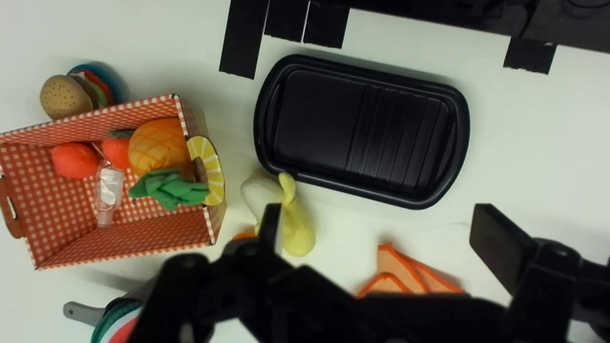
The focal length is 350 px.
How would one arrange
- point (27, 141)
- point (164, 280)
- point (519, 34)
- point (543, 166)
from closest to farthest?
point (164, 280) → point (519, 34) → point (543, 166) → point (27, 141)

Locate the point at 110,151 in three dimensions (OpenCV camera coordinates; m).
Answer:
(-0.258, -0.027, 0.461)

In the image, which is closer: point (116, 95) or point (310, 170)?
point (310, 170)

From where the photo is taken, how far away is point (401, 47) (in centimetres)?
41.7

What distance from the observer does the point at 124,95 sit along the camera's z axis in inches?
19.52

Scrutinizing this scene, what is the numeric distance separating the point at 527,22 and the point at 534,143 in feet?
0.448

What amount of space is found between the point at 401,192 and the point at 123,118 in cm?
35.4

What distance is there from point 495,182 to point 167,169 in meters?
0.389

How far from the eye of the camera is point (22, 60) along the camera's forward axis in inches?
20.08

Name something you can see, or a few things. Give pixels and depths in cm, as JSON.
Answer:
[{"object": "pineapple", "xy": [158, 147], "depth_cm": 39.8}, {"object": "checked basket", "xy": [157, 231], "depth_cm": 47.5}]

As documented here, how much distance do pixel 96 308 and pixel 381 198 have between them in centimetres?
43.1

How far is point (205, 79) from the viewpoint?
469 millimetres

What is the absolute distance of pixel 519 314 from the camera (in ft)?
0.258

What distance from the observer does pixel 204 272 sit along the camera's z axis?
10.5 centimetres

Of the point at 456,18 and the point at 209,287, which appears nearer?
the point at 209,287

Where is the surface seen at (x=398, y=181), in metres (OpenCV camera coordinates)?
(0.118, 0.012, 0.446)

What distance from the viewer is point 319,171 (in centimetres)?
45.7

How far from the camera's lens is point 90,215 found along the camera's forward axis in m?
0.539
